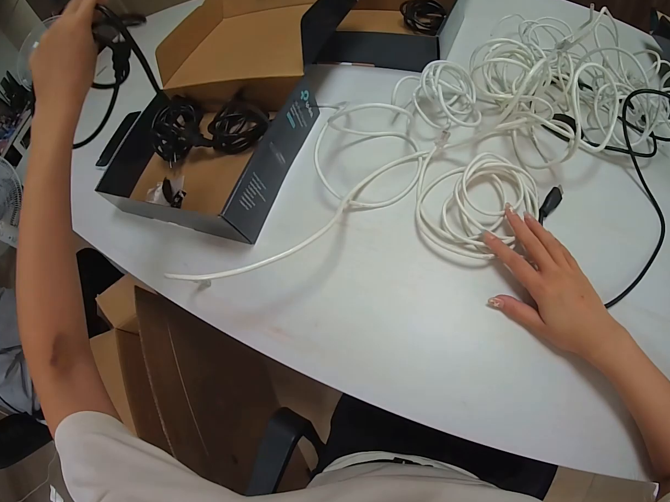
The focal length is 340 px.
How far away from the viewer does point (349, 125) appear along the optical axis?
461 millimetres

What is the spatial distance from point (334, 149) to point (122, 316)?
2.271 feet

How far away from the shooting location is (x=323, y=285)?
1.219ft

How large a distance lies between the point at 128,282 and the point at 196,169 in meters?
0.396

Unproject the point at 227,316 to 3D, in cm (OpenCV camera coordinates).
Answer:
(-13.0, 7.6, 38.2)

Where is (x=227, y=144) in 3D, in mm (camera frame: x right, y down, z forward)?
(-175, -172, 502)

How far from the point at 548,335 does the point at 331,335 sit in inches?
8.71

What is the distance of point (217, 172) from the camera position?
498 millimetres

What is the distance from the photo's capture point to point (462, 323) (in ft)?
1.017

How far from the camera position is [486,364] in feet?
0.934

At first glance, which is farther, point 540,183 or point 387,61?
point 387,61

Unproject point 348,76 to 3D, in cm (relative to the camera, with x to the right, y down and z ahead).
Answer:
(1.4, -29.3, 50.9)

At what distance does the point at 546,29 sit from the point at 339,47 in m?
0.375

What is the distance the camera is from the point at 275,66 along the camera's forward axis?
46.0cm

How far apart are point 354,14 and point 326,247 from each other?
0.509m

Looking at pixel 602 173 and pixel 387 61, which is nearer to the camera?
pixel 602 173

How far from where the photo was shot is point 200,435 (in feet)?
1.947

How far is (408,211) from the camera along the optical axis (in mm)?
381

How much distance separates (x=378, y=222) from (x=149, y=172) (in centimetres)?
43.8

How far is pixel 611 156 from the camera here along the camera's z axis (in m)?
0.337
